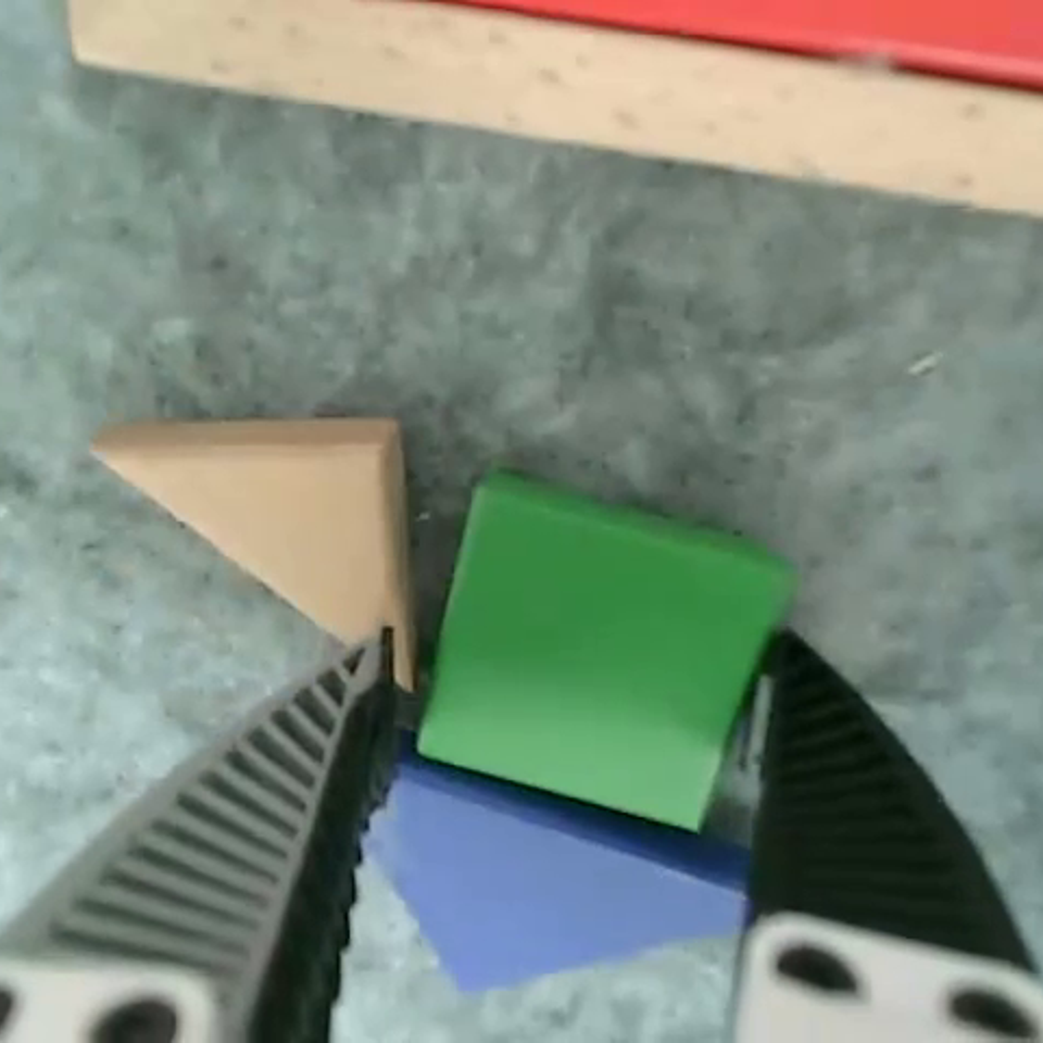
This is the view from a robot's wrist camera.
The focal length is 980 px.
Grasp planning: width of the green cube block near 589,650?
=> 3.4 cm
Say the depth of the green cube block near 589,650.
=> 11.0 cm
